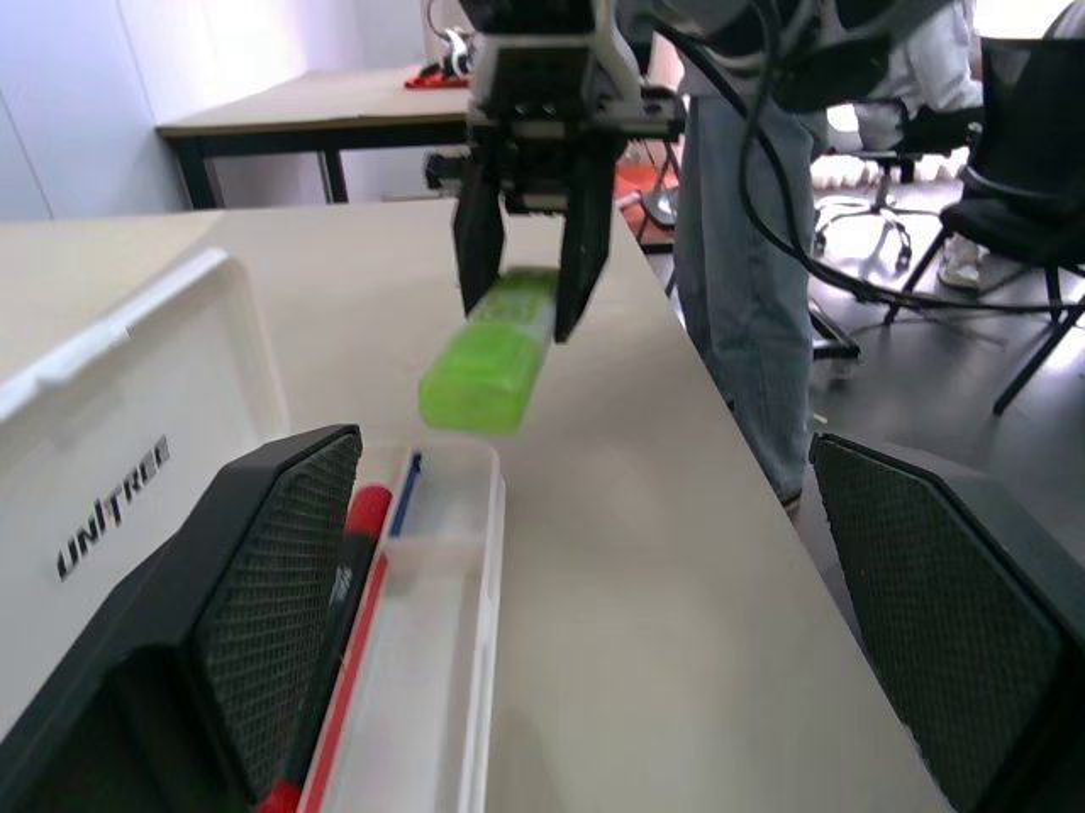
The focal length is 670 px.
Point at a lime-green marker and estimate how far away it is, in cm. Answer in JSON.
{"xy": [477, 390], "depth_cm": 19.2}
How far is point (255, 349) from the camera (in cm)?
23.2
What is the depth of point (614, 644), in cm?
20.3
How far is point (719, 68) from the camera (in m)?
0.334
